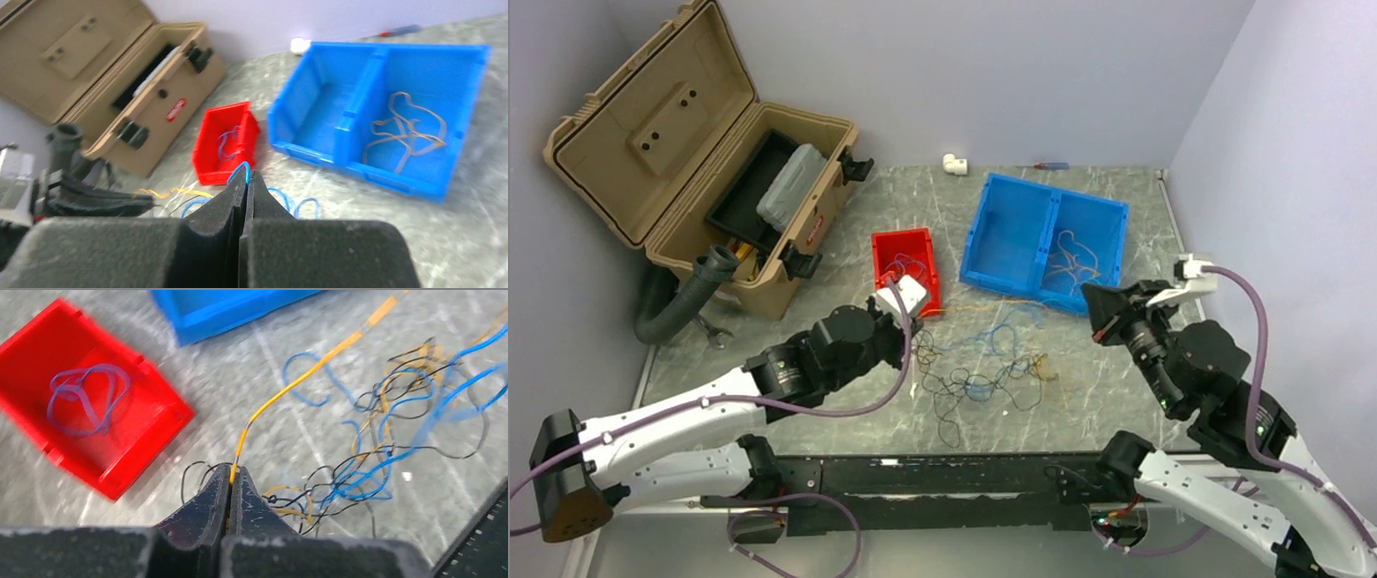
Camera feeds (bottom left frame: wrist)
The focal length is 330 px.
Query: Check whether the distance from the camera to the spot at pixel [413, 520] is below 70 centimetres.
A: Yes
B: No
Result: A
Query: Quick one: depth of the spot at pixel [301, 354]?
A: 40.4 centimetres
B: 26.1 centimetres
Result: A
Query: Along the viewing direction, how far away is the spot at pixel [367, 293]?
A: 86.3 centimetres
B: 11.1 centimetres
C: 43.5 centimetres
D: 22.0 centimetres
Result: C
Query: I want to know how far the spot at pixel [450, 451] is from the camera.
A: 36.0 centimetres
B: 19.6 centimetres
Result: A
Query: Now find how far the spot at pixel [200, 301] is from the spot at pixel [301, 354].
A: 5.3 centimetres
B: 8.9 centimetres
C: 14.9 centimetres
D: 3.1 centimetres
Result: C
